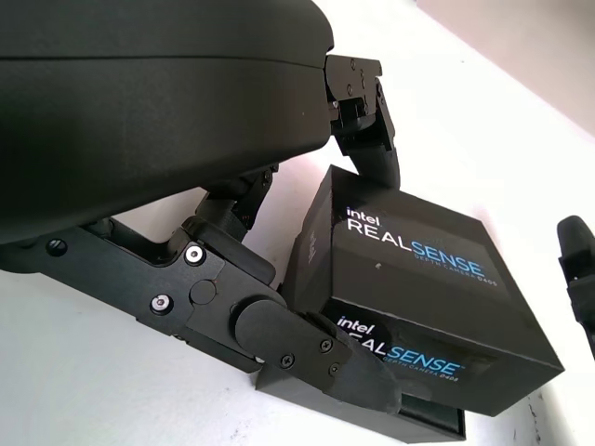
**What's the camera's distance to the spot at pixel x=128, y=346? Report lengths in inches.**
6

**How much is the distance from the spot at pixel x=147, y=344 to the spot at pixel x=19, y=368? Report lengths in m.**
0.04

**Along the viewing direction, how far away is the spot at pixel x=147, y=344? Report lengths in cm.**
16

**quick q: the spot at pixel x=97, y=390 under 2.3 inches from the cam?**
No

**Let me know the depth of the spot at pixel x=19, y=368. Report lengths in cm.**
13

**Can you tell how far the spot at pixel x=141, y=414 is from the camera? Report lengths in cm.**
14

